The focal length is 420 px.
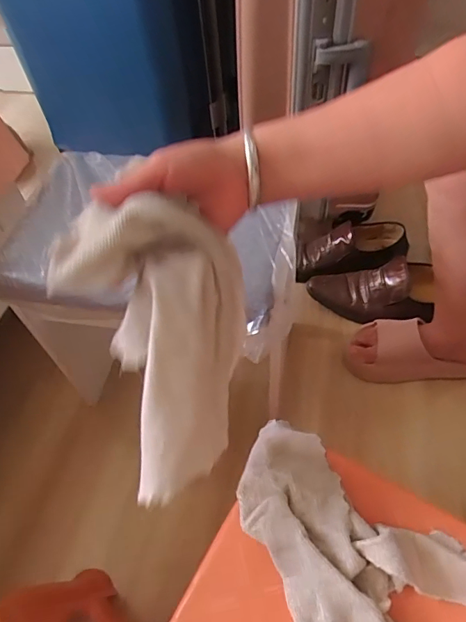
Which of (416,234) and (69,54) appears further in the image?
(69,54)

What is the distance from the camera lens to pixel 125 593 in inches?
24.76

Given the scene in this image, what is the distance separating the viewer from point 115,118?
1206 millimetres

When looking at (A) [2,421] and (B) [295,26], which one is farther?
(A) [2,421]

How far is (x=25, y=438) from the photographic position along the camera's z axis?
2.380 feet

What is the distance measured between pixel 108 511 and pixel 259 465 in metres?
0.42

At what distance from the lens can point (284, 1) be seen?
72.5 cm

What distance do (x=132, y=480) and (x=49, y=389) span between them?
21.2cm

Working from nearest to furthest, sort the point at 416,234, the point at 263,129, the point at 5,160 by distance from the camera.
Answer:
the point at 263,129
the point at 5,160
the point at 416,234

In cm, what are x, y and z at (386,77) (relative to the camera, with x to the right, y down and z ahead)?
(10.4, -15.8, 28.6)

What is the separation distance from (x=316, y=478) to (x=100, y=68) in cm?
104.6

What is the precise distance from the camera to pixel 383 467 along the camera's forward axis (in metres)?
0.65

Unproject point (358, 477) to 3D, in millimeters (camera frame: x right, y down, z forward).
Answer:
(113, 150, 381)

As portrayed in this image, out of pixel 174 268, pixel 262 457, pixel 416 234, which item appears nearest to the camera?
pixel 174 268

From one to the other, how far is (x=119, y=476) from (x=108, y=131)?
3.208 ft

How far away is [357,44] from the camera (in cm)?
58.6

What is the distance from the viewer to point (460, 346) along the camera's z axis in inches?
26.47

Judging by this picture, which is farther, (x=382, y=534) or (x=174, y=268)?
(x=382, y=534)

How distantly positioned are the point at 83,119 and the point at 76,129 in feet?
0.11

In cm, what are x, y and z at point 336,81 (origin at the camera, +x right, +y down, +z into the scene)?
(15.2, -33.8, 62.2)

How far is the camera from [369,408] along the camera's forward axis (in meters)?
0.70

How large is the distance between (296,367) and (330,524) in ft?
1.39

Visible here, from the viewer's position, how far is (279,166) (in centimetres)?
30.1
